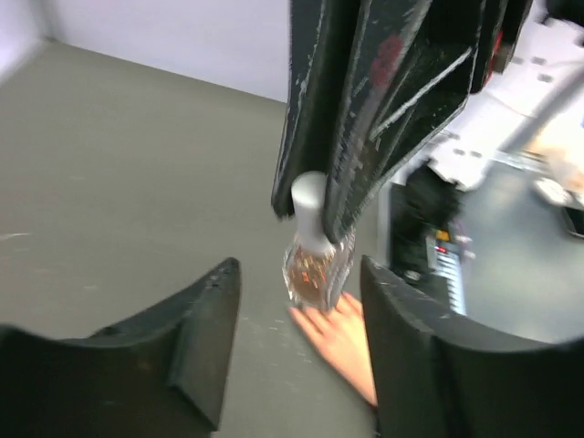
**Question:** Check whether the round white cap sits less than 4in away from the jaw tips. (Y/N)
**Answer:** Y

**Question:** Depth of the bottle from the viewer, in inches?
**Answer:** 5.4in

